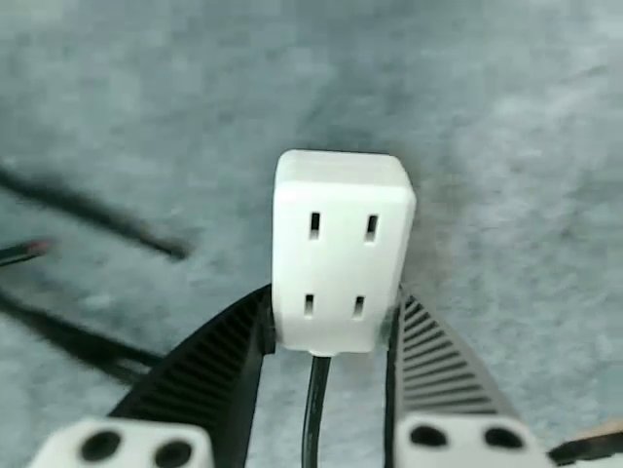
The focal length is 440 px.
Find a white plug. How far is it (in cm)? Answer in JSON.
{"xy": [345, 205], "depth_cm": 8.9}
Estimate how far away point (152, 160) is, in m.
0.106
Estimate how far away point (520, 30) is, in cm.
9.6
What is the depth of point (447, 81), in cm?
10.1
